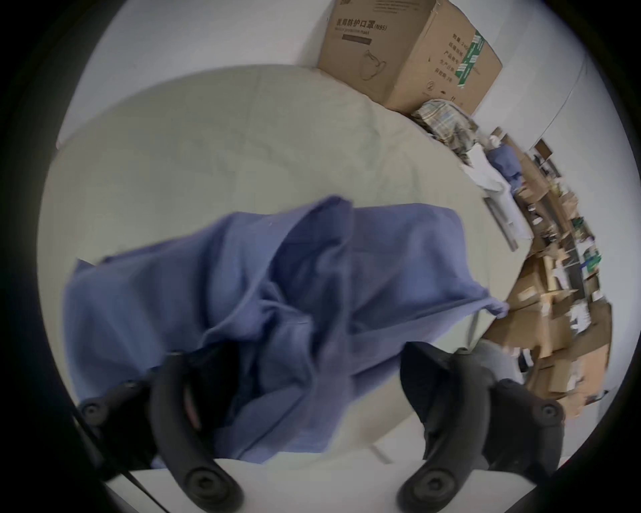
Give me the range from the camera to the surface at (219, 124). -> 22.2 cm
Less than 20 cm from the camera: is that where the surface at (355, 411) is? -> Yes
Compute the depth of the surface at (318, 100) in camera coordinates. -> 34.2 cm
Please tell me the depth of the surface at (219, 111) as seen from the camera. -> 24.5 cm
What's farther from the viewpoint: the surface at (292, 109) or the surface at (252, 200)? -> The surface at (292, 109)
